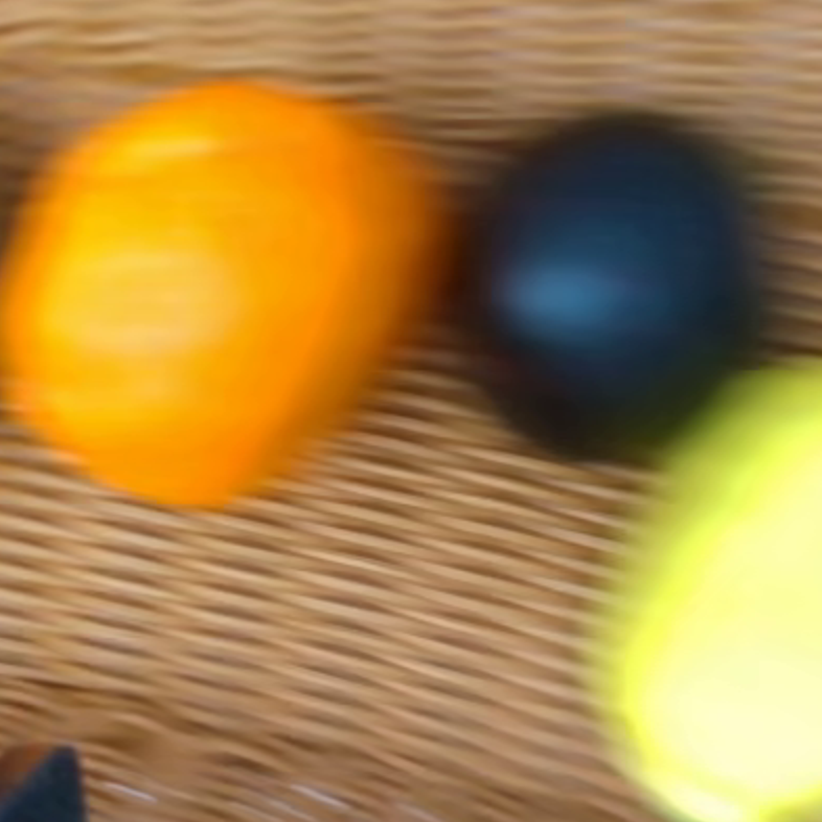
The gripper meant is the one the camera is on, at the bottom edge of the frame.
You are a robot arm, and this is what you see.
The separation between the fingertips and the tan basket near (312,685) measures 0.168 m.
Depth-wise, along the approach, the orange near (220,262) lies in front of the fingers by 0.112 m.
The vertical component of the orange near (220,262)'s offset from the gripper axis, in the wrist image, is 0.024 m up.
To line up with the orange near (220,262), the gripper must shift left.
